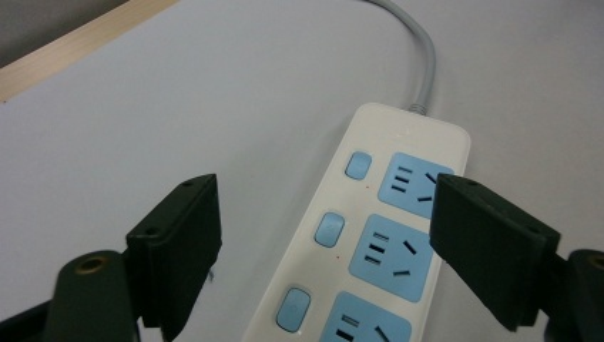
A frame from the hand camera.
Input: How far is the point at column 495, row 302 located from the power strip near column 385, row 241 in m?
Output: 0.082
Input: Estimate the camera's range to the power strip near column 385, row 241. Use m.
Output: 0.156
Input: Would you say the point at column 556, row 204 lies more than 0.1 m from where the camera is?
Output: Yes
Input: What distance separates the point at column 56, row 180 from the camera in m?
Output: 0.228
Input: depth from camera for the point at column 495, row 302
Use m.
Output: 0.074
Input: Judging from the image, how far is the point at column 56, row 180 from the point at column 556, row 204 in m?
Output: 0.343
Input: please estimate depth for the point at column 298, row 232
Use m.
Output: 0.162
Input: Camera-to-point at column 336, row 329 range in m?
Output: 0.138
